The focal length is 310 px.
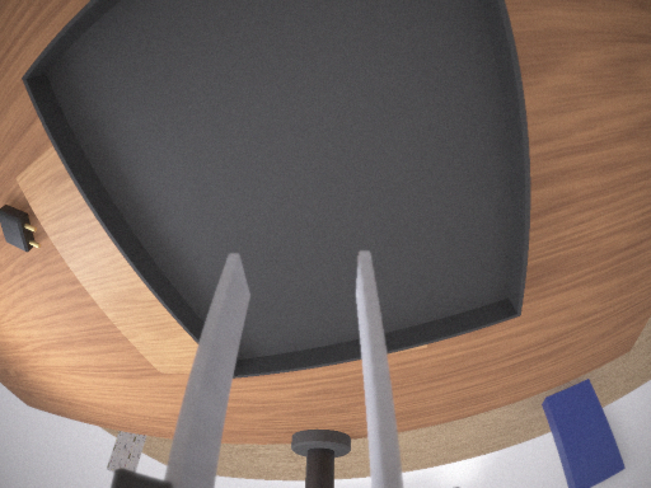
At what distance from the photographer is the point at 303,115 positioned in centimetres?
14.7

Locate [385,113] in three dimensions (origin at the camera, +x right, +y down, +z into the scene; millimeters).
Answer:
(31, -66, 145)

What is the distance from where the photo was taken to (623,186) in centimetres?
16.0

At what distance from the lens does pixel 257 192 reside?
0.173m

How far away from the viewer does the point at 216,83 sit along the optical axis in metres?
0.136

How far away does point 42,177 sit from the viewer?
0.543 feet

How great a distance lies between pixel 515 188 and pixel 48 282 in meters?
0.422

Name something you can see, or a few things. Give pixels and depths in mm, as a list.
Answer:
- tray (301, 162): 162 mm
- plug (18, 228): 177 mm

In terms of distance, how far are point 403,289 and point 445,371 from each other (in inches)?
5.72

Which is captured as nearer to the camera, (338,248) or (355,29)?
(355,29)

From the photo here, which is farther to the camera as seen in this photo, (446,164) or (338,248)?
(338,248)

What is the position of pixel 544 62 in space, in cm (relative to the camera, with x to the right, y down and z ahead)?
(12.4, -10.3, 12.3)

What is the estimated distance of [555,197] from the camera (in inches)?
6.75

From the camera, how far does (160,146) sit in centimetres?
15.5

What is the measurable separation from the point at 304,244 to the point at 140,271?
4.61 inches

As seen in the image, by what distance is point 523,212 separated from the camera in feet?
0.514

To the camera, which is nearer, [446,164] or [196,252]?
[446,164]

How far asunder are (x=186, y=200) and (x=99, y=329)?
0.751ft
